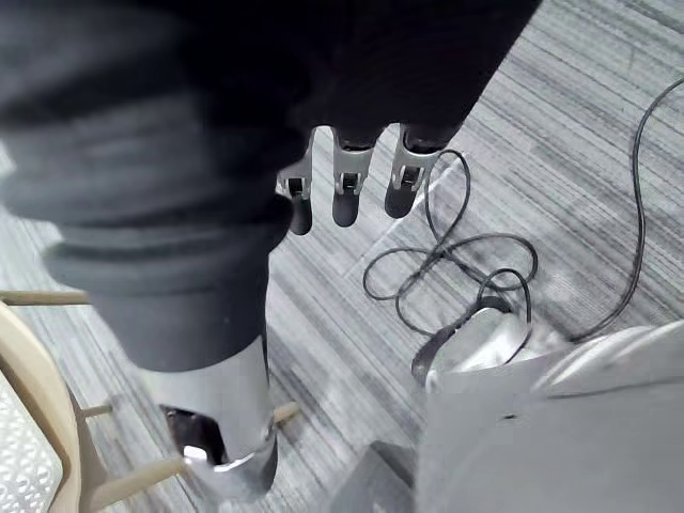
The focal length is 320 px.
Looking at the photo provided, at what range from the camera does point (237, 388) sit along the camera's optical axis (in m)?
0.070

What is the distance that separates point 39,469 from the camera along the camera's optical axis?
11.87 inches

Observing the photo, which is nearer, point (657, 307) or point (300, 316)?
point (657, 307)

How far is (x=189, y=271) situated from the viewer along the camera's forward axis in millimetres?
51

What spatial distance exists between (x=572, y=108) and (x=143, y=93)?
2.217 ft

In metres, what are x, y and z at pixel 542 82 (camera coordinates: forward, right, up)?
(0.539, 0.355, 0.314)

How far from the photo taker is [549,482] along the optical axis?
5.99 inches

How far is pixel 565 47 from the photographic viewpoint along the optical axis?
0.527 m

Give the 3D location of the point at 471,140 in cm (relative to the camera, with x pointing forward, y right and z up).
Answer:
(57.9, 25.2, 23.2)

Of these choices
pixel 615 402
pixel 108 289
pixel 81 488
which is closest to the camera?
pixel 108 289

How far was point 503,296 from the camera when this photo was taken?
0.541 meters

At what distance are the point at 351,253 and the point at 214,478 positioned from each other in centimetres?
58.2

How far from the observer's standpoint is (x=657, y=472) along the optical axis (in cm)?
12.3

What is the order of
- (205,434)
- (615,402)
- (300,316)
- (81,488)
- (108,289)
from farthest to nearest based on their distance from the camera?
1. (300,316)
2. (81,488)
3. (615,402)
4. (205,434)
5. (108,289)

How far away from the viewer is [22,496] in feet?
0.919

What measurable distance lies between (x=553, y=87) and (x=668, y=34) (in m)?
0.170

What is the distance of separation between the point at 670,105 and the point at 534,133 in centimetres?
18.1

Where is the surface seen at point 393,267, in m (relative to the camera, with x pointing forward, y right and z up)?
(0.618, 0.119, 0.003)

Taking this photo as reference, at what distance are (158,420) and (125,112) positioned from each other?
0.999m

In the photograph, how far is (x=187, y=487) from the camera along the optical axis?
0.764m

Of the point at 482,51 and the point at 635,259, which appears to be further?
the point at 635,259

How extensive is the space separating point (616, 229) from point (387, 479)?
54.8cm

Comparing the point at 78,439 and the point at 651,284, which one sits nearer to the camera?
the point at 78,439
